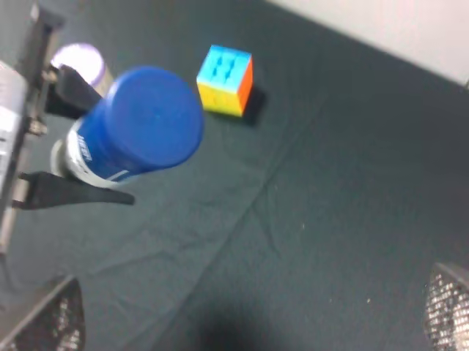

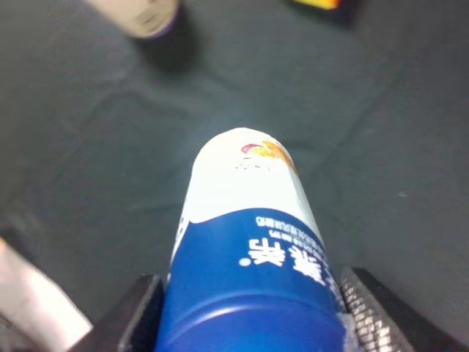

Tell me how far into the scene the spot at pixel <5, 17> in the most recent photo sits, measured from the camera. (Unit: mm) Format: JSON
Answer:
{"answer_mm": 440}
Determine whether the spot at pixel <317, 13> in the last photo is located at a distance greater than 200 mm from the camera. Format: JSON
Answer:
{"answer": true}
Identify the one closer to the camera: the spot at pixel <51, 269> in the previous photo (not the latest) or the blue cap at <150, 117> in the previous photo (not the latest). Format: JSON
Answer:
{"answer": "blue cap at <150, 117> in the previous photo (not the latest)"}
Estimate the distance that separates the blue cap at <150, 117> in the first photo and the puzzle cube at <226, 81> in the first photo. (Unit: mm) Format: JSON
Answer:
{"answer_mm": 356}
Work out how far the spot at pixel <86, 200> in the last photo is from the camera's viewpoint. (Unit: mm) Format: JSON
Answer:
{"answer_mm": 434}
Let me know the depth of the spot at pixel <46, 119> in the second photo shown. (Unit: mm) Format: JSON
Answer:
{"answer_mm": 432}
